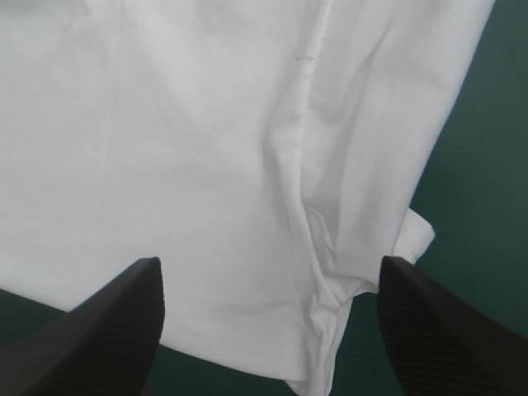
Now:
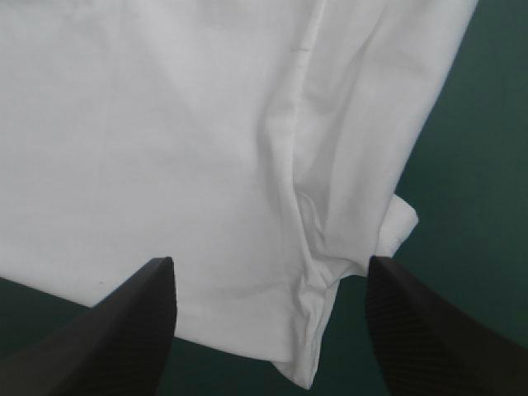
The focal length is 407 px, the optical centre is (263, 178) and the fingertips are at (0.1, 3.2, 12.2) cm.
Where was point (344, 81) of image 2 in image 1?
[352, 91]
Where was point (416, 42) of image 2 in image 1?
[427, 50]
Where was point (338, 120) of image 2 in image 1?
[347, 132]
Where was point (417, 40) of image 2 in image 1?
[428, 47]
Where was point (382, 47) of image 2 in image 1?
[391, 55]
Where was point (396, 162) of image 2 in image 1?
[409, 177]
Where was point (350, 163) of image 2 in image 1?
[360, 178]
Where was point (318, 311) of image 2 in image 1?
[331, 330]
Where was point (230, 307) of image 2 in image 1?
[239, 324]
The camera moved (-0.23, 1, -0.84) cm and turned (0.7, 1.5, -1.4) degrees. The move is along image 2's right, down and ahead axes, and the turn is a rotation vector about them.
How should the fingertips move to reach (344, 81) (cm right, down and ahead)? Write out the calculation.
In image 1: (352, 91)
Lens distortion: small
With the camera's turn undone = (352, 91) rotated by (-0.7, -1.5, 1.4) degrees = (343, 99)
Disparity in y = 99 - 81 = 18 px
Pixels from centre = 99 - 178 = -79 px
Depth = (focal length * move down - pixels from centre * move ahead) / disparity = (407 * 1 - (-79) * (-0.84)) / 18 = (407 - 66.36) / 18 = 340.64 / 18 = 18.9 cm
Right of the camera = (x - centre x) * depth / focal length = (344 - 263) * 18.9 / 407 = 3.8 cm
Down from the camera = (y - centre y) * depth / focal length = (81 - 178) * 18.9 / 407 = -4.5 cm
Offset = (right, down, depth) - fingertips = (3.8, -4.5, 18.9) - (0.1, 3.2, 12.2) = (3.7, -7.7, 6.7) cm
If I closed now, would that point be between the fingertips? no
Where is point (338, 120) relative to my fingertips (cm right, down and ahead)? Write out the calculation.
In image 1: (347, 132)
Lens distortion: small
With the camera's turn undone = (347, 132) rotated by (-0.7, -1.5, 1.4) degrees = (337, 139)
Disparity in y = 139 - 120 = 19 px
Pixels from centre = 139 - 178 = -39 px
Depth = (focal length * move down - pixels from centre * move ahead) / disparity = (407 * 1 - (-39) * (-0.84)) / 19 = (407 - 32.76) / 19 = 374.24 / 19 = 19.7 cm
Right of the camera = (x - centre x) * depth / focal length = (338 - 263) * 19.7 / 407 = 3.6 cm
Down from the camera = (y - centre y) * depth / focal length = (120 - 178) * 19.7 / 407 = -2.8 cm
Offset = (right, down, depth) - fingertips = (3.6, -2.8, 19.7) - (0.1, 3.2, 12.2) = (3.5, -6.0, 7.5) cm
If I closed now, would that point be between the fingertips? no
